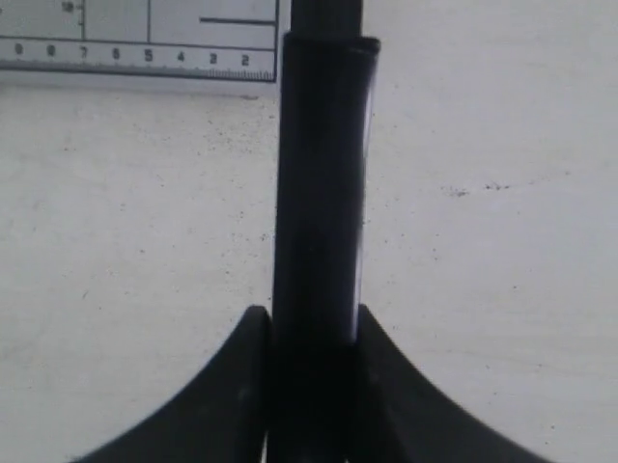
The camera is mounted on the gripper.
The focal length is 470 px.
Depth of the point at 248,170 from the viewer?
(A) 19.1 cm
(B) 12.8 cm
A
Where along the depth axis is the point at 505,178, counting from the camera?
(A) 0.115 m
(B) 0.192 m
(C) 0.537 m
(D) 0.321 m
B
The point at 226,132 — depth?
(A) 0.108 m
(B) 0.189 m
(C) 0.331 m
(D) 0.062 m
B
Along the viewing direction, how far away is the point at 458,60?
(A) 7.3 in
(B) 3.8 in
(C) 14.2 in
A
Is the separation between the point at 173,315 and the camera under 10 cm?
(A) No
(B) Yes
A
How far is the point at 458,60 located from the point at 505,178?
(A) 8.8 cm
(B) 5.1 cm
B
